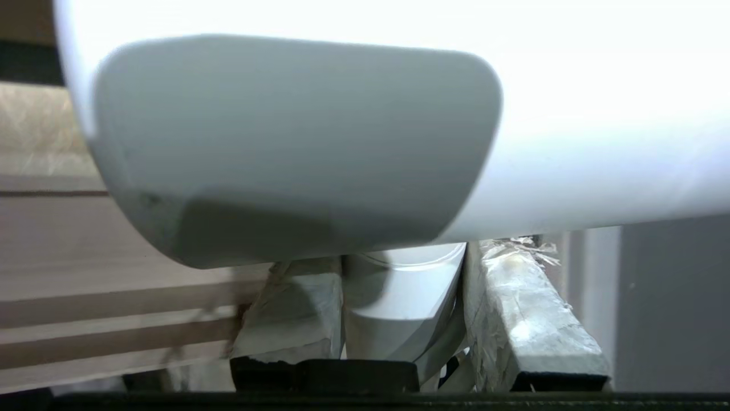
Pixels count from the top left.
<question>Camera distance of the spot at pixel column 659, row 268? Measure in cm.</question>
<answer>42.0</answer>
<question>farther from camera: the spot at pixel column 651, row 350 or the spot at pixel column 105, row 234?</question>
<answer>spot at pixel column 105, row 234</answer>
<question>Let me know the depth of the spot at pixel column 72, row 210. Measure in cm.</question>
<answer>53.7</answer>
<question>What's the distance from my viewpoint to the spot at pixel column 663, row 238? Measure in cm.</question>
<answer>41.3</answer>
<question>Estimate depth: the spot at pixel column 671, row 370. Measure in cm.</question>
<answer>42.8</answer>
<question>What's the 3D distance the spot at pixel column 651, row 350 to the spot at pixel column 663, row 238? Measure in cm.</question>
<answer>13.8</answer>
